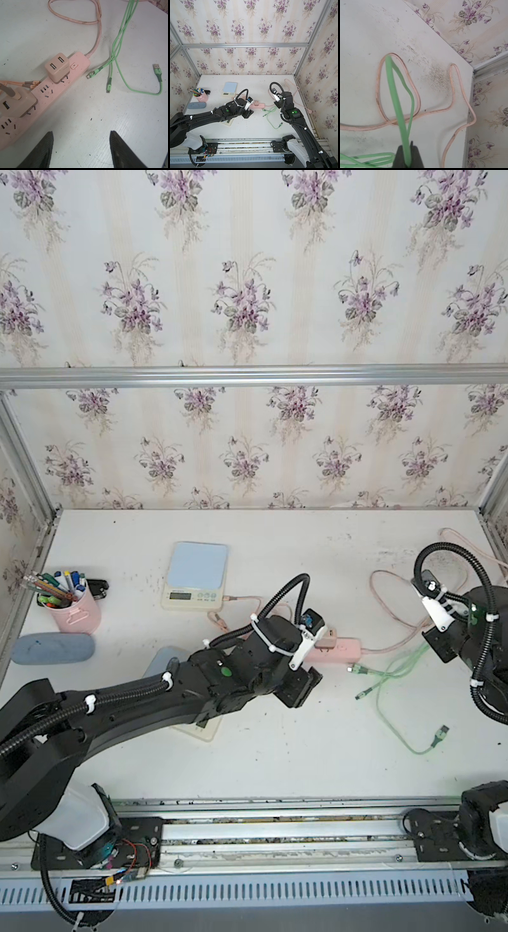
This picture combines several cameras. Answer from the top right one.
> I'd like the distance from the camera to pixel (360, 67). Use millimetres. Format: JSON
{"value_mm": 307}
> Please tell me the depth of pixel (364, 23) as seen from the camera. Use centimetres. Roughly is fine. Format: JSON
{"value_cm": 35}
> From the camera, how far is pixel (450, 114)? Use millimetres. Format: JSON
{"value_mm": 447}
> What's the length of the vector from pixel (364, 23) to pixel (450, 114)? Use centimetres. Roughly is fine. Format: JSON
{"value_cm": 35}
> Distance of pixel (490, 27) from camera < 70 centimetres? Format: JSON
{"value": true}
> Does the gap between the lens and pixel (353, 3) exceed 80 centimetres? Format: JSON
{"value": false}
